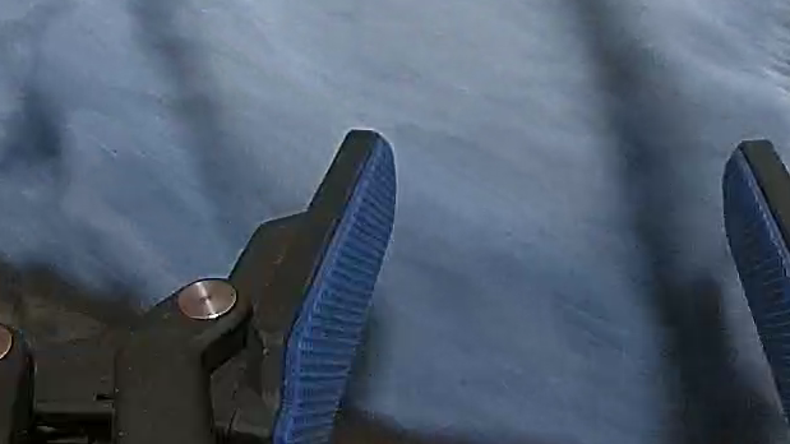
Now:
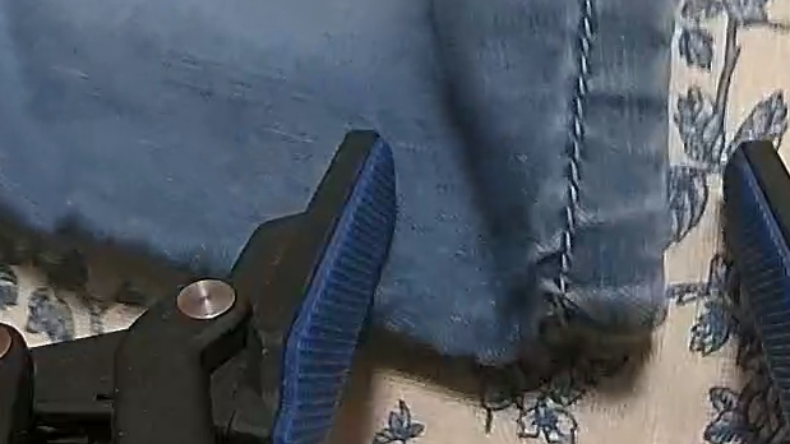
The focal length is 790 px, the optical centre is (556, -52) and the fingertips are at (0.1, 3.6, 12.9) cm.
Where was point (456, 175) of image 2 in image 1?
[646, 358]
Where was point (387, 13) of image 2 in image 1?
[597, 214]
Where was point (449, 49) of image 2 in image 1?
[666, 262]
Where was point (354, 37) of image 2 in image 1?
[566, 233]
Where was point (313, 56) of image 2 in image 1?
[526, 244]
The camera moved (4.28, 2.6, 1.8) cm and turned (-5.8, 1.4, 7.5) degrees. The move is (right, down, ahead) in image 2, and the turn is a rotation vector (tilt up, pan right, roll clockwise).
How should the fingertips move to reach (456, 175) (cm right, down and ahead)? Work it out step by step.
Match in image 1: (646, 358)
Lens distortion: too large to triangulate
Estimated depth ~ 12.4 cm
Right of the camera = (x - centre x) * depth / focal length = (456 - 556) * 12.4 / 790 = -1.6 cm
Down from the camera = (y - centre y) * depth / focal length = (175 - (-52)) * 12.4 / 790 = 3.6 cm
Offset = (right, down, depth) - fingertips = (-1.6, 3.6, 12.4) - (0.1, 3.6, 12.9) = (-1.7, 0.0, -0.5) cm
Between the fingers? yes
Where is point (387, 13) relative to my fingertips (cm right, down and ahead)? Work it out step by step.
Match in image 1: (597, 214)
Lens distortion: small
Corrected for the turn = (597, 214) rotated by (5.8, -1.4, -7.5) degrees = (605, 121)
Shift in x = 605 - 387 = 218 px
Pixels from centre = 605 - 556 = 49 px
Depth = (focal length * move right - pixels from centre * move ahead) / shift = (790 * 4.28 - 49 * 1.8) / 218 = (3381.2 - 88.2) / 218 = 3293 / 218 = 15.1 cm
Right of the camera = (x - centre x) * depth / focal length = (387 - 556) * 15.1 / 790 = -3.2 cm
Down from the camera = (y - centre y) * depth / focal length = (13 - (-52)) * 15.1 / 790 = 1.2 cm
Offset = (right, down, depth) - fingertips = (-3.2, 1.2, 15.1) - (0.1, 3.6, 12.9) = (-3.3, -2.4, 2.2) cm
Between the fingers? no
